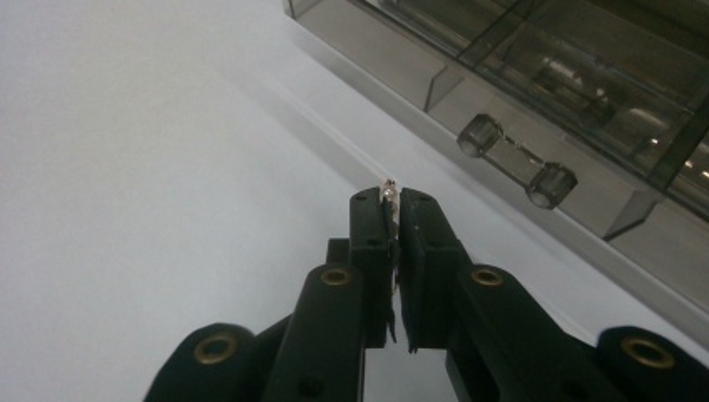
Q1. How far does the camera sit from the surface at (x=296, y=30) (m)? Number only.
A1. 0.201

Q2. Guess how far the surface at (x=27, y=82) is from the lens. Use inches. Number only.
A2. 7.1

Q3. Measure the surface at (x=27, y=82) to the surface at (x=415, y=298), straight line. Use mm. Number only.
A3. 221

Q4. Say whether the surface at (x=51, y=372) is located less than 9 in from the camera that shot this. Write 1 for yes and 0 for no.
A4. 1

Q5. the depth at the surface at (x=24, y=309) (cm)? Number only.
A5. 13.4

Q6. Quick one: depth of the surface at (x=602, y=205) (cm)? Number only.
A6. 10.2

